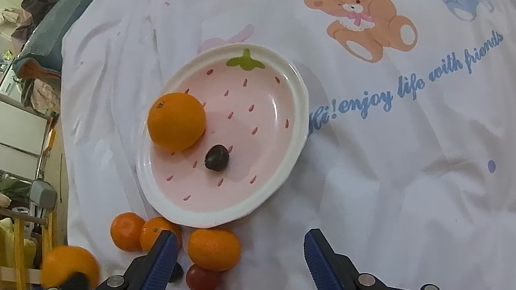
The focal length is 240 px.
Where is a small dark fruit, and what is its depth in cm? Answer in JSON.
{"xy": [216, 159], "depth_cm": 22.1}
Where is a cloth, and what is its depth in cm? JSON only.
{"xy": [425, 171], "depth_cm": 14.6}
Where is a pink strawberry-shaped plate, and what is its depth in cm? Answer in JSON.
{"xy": [253, 94], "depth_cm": 24.1}
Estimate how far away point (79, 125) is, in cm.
34.7
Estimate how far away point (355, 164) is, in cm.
16.6
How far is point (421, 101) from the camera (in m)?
0.155
